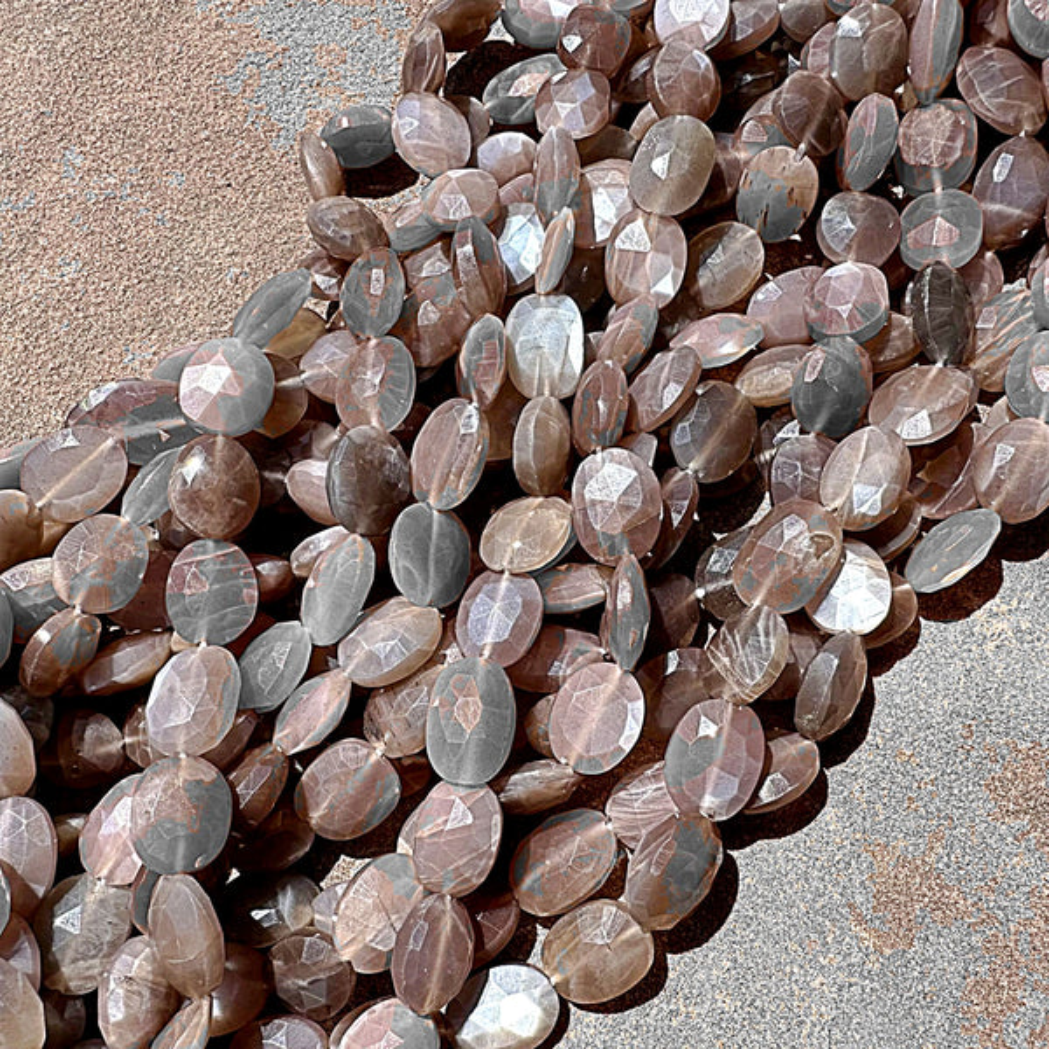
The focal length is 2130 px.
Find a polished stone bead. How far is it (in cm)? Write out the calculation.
Location: (714, 759)
Endpoints: (698, 815), (729, 703)
Span in the image = √((729 - 698)² + (815 - 703)²) = 116 px
Actual span ≈ 1.2 cm
Distance from the camera = focal length × actual span / span in the image = 2130 × 1.2 / 116 = 22.0 cm
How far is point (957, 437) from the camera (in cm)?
22.7
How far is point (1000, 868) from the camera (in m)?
0.214
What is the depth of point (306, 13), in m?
0.258
